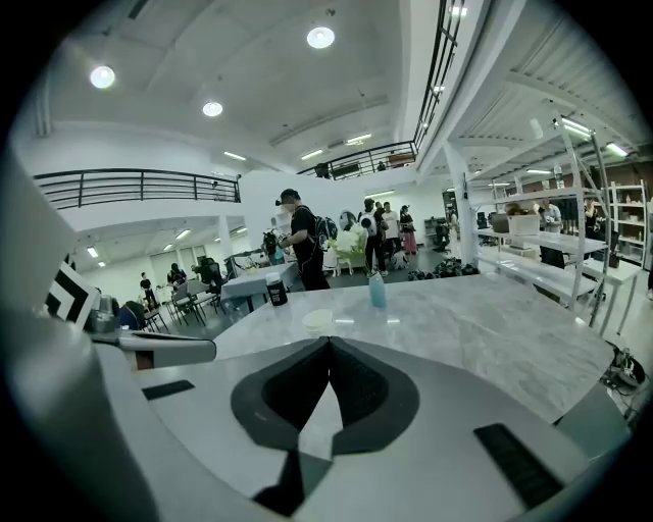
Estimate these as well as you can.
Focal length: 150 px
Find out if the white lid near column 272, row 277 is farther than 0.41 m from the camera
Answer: yes
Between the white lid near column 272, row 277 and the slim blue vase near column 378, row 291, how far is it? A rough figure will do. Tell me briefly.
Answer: Somewhere around 0.5 m.
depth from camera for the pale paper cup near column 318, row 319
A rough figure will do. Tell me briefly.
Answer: About 0.3 m from the camera.
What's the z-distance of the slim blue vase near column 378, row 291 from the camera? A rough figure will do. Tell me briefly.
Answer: The camera is 0.5 m from the slim blue vase near column 378, row 291.
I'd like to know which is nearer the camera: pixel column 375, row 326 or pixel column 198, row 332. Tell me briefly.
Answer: Pixel column 375, row 326 is nearer.
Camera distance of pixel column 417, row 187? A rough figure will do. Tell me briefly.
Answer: Close to 4.4 m.
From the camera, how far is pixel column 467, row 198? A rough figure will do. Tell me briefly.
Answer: That's 1.9 m.
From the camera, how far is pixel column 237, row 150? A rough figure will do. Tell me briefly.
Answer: Roughly 4.1 m from the viewpoint.
